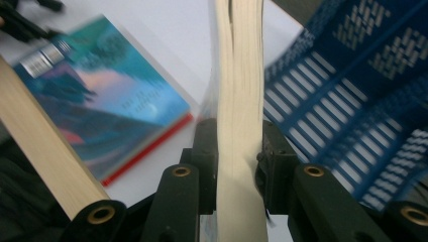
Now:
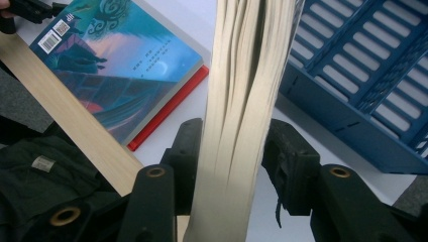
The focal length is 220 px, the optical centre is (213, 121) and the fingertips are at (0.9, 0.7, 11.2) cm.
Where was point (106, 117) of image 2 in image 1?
[85, 149]
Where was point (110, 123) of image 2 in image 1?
[88, 156]
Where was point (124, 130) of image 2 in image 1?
[102, 165]
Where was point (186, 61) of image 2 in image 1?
[175, 107]
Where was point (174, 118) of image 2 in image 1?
[153, 159]
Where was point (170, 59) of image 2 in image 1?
[160, 104]
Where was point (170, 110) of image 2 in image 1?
[151, 151]
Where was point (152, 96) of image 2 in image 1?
[137, 135]
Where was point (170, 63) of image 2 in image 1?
[159, 107]
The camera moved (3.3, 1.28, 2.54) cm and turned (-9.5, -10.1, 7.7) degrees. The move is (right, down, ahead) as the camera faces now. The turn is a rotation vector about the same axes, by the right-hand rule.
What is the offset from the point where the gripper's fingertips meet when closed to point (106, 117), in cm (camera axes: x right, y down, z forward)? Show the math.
In image 1: (85, 149)
Lens distortion: small
With the camera's turn undone = (85, 149) rotated by (9.5, 10.1, -7.7) degrees = (136, 125)
Shift in x = 136 - 106 = 30 px
Pixels from centre = 136 - 213 = -77 px
Depth = (focal length * move right - pixels from centre * move ahead) / shift = (220 * 3.3 - (-77) * 2.54) / 30 = (726 - (-195.58)) / 30 = 921.58 / 30 = 30.7 cm
Right of the camera = (x - centre x) * depth / focal length = (106 - 213) * 30.7 / 220 = -14.9 cm
Down from the camera = (y - centre y) * depth / focal length = (117 - 121) * 30.7 / 220 = -0.6 cm
From the fingertips = (right, down, depth) - fingertips = (-14.9, -0.6, 30.7) - (0.9, 0.7, 11.2) = (-15.8, -1.3, 19.5) cm
Between the fingers? no
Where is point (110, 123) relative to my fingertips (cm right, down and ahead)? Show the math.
In image 1: (88, 156)
Lens distortion: small
With the camera's turn undone = (88, 156) rotated by (9.5, 10.1, -7.7) degrees = (139, 130)
Shift in x = 139 - 110 = 29 px
Pixels from centre = 139 - 213 = -74 px
Depth = (focal length * move right - pixels from centre * move ahead) / shift = (220 * 3.3 - (-74) * 2.54) / 29 = (726 - (-187.96)) / 29 = 913.96 / 29 = 31.5 cm
Right of the camera = (x - centre x) * depth / focal length = (110 - 213) * 31.5 / 220 = -14.7 cm
Down from the camera = (y - centre y) * depth / focal length = (123 - 121) * 31.5 / 220 = 0.3 cm
From the fingertips = (right, down, depth) - fingertips = (-14.7, 0.3, 31.5) - (0.9, 0.7, 11.2) = (-15.6, -0.4, 20.3) cm
Between the fingers? no
